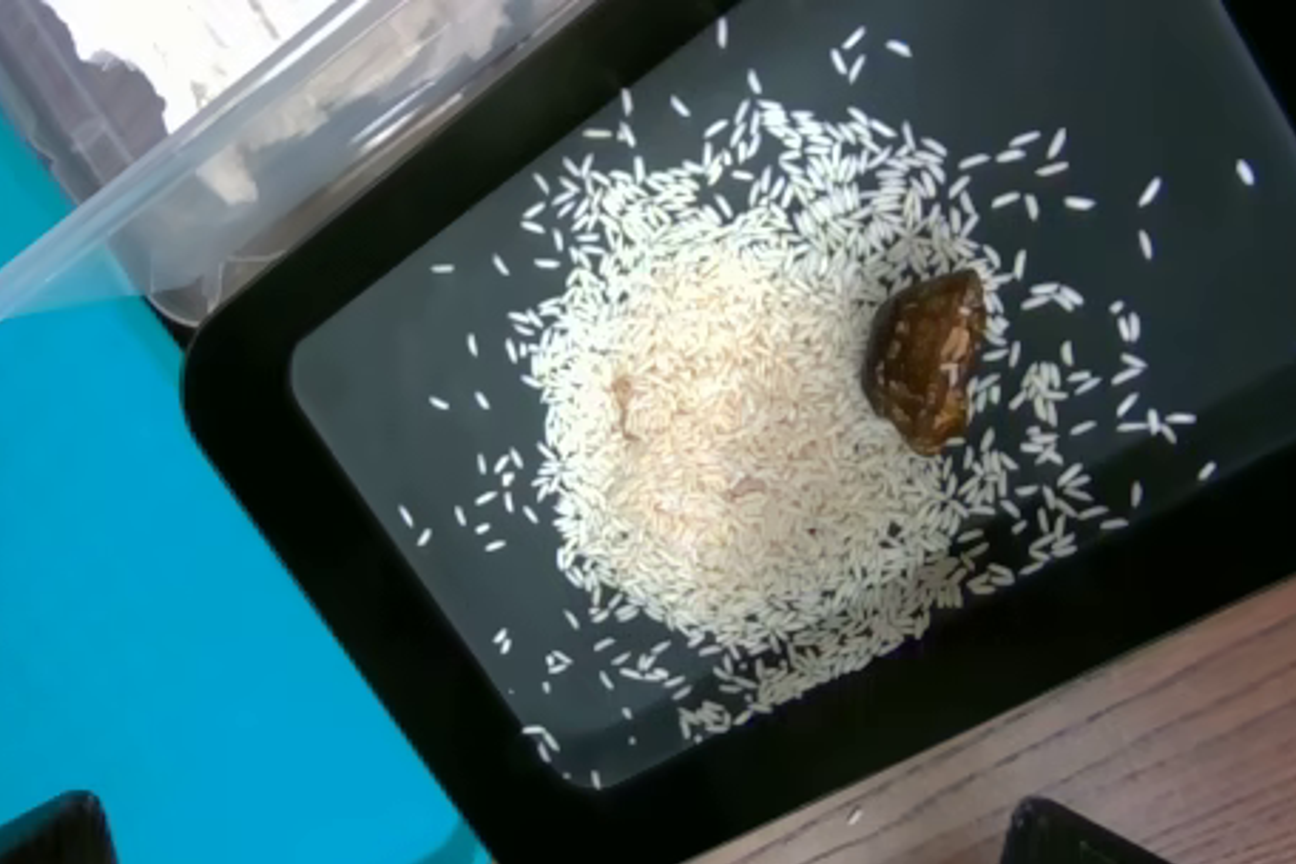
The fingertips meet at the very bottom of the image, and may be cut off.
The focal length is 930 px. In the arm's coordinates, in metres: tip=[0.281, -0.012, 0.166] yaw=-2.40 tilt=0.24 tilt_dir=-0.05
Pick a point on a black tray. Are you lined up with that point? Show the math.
Black tray: pixel (581, 839)
Spot straight below the gripper: (660, 481)
Gap right in the picture ≈ -0.019 m
Gap up in the picture ≈ -0.108 m
Picture right, in the arm's axes = (cos(yaw), sin(yaw)) = (cos(-2.40), sin(-2.40)) = (-0.737, -0.675)
Picture up, in the arm's axes = (-sin(yaw), cos(yaw)) = (0.675, -0.737)
Move = gap right × picture right + gap up × picture up = -0.019 × (-0.737, -0.675) + (-0.108) × (0.675, -0.737) = (-0.059, 0.092) m
Goal = tip + move = (0.281, -0.012) + (-0.059, 0.092) = (0.222, 0.080) m
Length of the move = √((-0.059)² + 0.092²) = 0.109 m
Lined up (within 0.02 m)? 0.109 ≥ 0.02, so no
